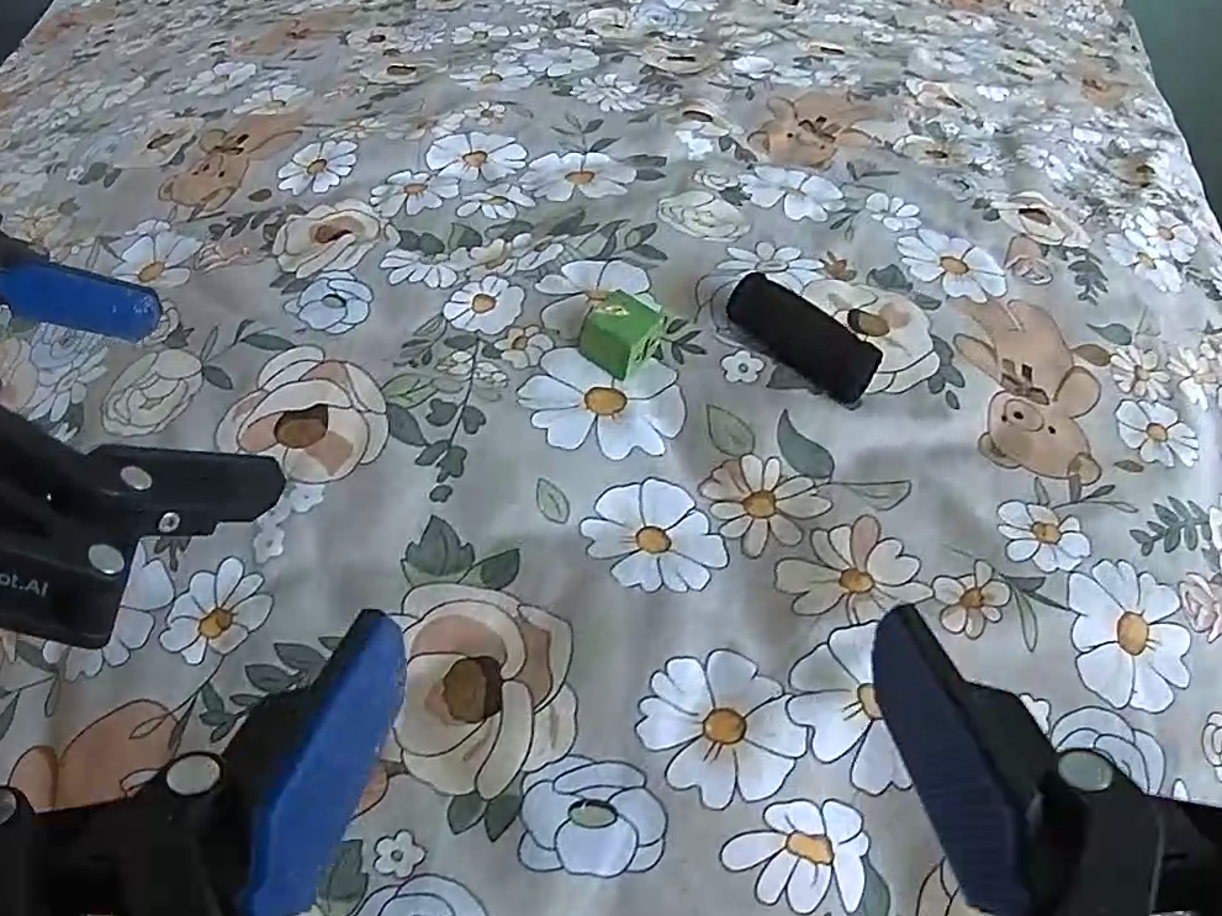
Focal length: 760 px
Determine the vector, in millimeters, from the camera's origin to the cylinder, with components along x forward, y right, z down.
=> (386, 87, -40)
